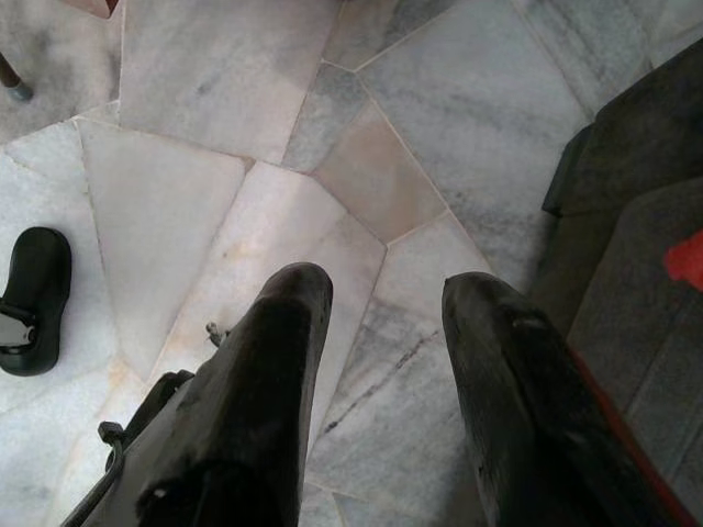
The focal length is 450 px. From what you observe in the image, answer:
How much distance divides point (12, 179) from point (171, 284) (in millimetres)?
253

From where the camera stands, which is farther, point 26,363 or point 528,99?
point 528,99

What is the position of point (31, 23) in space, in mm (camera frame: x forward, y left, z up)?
(598, 436, 328)

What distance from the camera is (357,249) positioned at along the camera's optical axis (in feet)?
2.20

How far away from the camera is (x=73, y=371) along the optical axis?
609mm

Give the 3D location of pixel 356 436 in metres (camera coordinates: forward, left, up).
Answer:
(0.668, -0.007, -0.262)

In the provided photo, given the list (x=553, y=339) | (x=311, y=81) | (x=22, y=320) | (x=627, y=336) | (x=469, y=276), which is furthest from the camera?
(x=311, y=81)

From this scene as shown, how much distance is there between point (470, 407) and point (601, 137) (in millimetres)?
632

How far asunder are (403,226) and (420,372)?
0.746ft

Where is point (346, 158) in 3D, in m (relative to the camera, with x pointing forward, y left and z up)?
(0.667, 0.008, 0.158)

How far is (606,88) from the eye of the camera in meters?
0.74

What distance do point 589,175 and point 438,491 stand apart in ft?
1.69

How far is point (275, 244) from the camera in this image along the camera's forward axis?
65.0cm

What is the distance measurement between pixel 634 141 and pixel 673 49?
0.39 meters

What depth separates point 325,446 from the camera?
0.66 m

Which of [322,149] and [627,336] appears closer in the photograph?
[627,336]

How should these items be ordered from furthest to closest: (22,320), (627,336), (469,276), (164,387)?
1. (22,320)
2. (627,336)
3. (164,387)
4. (469,276)

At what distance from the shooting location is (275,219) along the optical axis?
0.65 m

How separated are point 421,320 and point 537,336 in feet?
2.06

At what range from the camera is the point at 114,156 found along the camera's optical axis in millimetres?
614

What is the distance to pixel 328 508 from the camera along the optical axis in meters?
0.66

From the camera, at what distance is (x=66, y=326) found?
60.9 centimetres

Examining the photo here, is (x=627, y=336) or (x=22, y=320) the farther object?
(x=22, y=320)
